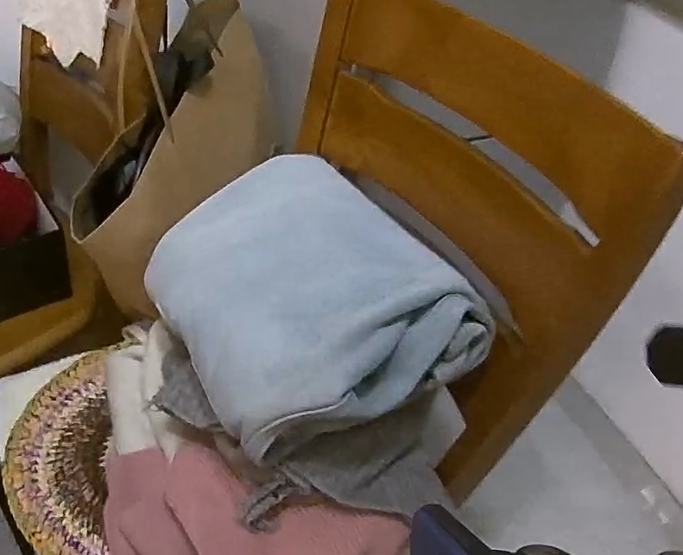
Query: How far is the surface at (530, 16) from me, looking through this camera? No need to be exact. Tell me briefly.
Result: It's 843 mm away.
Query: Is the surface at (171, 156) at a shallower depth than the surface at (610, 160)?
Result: No
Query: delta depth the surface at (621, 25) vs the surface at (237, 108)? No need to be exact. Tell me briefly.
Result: Around 240 mm, I think.
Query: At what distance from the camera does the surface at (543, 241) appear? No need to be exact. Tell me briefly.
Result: Estimated at 517 mm.
